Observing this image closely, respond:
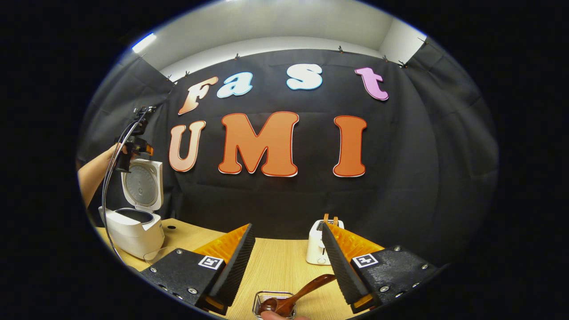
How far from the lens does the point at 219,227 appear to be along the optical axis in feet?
2.079

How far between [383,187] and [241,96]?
2.934 feet

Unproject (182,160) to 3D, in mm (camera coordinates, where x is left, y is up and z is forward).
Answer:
(593, 18, 651)

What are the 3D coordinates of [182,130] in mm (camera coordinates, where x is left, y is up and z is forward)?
(627, 231, 672)

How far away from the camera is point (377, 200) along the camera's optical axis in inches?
22.19

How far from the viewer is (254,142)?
23.74 inches

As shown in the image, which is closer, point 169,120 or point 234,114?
point 234,114

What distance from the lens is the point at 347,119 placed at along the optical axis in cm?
57.6

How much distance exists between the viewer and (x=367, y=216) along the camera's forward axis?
0.573 meters

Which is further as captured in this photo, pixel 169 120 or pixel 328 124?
pixel 169 120

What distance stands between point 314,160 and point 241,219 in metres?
0.468

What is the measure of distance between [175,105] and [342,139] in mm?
1141

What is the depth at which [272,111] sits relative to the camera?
61.4 centimetres

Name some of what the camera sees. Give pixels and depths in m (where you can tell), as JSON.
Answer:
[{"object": "small wire chopstick holder", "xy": [262, 298]}, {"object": "open rice cooker", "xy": [133, 222]}, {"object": "white toaster", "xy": [316, 242], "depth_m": 0.388}, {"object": "wooden spoon", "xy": [298, 295]}]

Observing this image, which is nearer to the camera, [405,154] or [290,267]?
[290,267]

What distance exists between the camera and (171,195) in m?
0.688

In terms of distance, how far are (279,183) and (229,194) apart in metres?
0.249

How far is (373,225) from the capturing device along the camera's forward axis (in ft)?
1.792
